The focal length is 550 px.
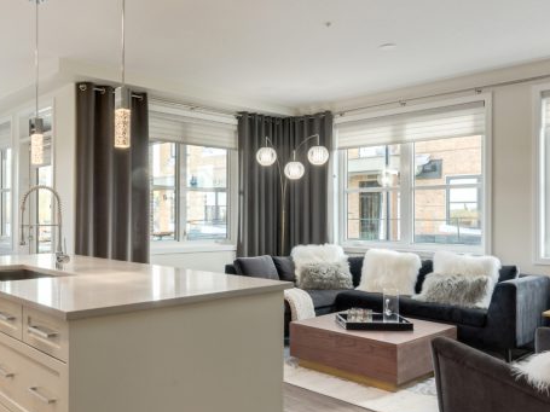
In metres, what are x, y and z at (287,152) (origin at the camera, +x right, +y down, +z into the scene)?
(0.10, -0.70, 7.42)

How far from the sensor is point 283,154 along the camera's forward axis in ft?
24.3

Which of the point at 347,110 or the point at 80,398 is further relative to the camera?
the point at 347,110

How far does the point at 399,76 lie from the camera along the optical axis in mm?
5983

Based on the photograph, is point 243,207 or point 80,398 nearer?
point 80,398

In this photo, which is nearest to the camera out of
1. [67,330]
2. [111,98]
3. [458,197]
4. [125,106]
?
[67,330]

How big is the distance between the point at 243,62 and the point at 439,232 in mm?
2898

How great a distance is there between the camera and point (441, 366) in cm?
270

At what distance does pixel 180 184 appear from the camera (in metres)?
6.45

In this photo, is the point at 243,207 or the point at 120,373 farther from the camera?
the point at 243,207

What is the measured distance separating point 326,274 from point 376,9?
2.92m

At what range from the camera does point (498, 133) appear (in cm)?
583

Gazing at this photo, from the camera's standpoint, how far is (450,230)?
6.31 metres

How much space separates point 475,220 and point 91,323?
5.09m

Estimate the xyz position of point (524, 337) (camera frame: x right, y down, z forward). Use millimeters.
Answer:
(1988, 1090, 4901)

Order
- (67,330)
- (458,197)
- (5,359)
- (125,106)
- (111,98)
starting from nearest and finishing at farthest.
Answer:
1. (67,330)
2. (5,359)
3. (125,106)
4. (111,98)
5. (458,197)

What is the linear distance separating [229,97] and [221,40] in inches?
81.1

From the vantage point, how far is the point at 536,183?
562 centimetres

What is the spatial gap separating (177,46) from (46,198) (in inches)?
100

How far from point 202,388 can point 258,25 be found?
9.56 feet

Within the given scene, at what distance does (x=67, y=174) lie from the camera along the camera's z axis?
5172mm

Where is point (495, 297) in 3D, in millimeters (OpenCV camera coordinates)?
(1757, 763, 4877)

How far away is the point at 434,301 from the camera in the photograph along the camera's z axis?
530 cm
